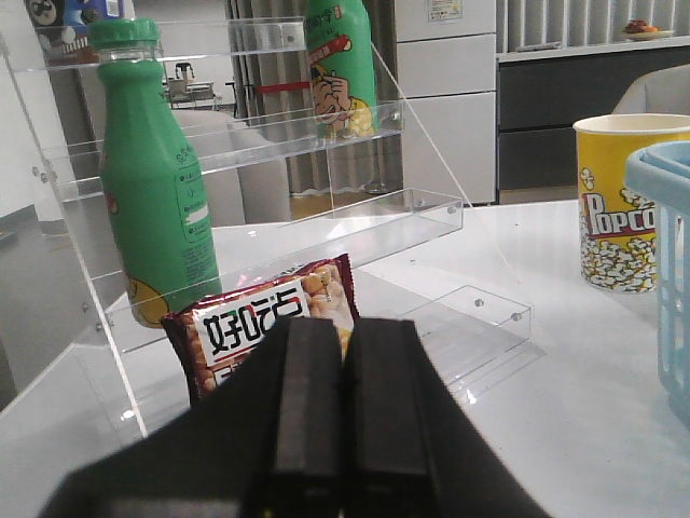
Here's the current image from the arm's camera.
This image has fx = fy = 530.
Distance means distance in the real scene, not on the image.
line length the spot at (247, 295) to the spot at (646, 245) ... 41.9 centimeters.
camera-to-spot at (390, 105) distance ... 54.2 centimeters.
straight-line distance the spot at (492, 465) to the spot at (515, 254) ... 66.4 centimeters.
more remote of the spot at (515, 254) and the spot at (136, 57) ... The spot at (515, 254).
the spot at (646, 245) camera distance ... 54.5 centimeters.
front-most of the spot at (492, 465), the spot at (166, 140) ... The spot at (492, 465).
viewer distance to the spot at (247, 295) ... 35.6 centimeters.
